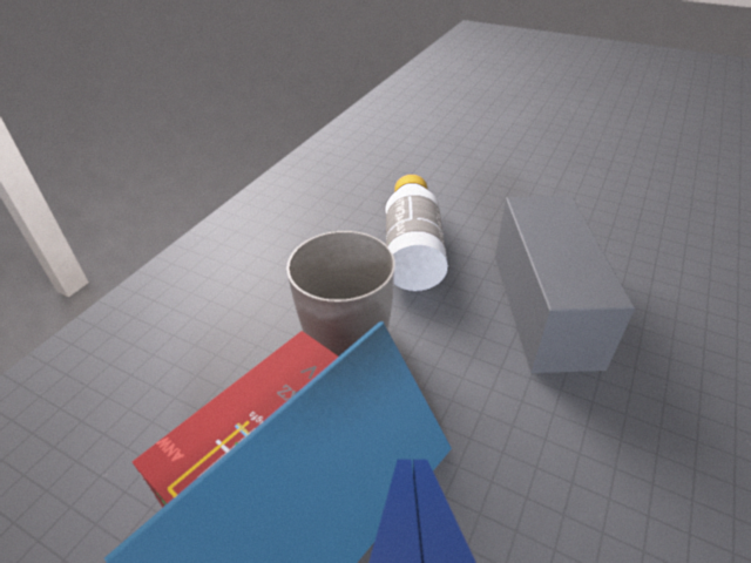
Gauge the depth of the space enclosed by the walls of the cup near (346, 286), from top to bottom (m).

0.065 m

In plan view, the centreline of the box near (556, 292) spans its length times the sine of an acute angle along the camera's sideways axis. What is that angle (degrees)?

1°

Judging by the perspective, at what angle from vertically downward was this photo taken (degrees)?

47°

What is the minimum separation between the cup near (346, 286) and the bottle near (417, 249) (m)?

0.027 m

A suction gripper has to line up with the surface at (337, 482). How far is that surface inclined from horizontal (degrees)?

54°

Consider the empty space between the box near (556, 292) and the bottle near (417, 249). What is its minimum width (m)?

0.045 m

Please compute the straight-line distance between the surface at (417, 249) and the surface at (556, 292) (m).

0.106 m

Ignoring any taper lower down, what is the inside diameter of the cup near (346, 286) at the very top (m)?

0.064 m

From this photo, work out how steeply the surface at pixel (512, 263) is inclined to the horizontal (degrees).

90°

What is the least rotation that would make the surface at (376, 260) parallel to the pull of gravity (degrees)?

3°

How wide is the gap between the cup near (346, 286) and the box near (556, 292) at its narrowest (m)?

0.089 m

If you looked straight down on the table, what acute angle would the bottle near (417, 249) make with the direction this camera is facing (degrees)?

2°

